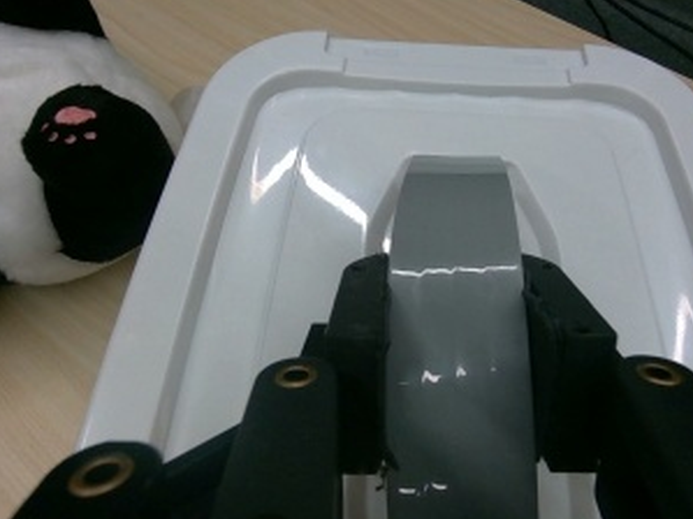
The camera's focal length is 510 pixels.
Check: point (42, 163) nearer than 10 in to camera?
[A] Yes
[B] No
A
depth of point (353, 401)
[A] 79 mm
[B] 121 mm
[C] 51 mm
A
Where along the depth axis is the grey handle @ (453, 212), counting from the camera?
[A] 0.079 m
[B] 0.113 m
B
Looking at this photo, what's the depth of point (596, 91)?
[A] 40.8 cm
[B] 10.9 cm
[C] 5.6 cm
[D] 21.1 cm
D
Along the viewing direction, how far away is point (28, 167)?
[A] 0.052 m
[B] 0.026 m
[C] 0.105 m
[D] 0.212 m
D
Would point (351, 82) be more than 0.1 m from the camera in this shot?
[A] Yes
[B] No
A
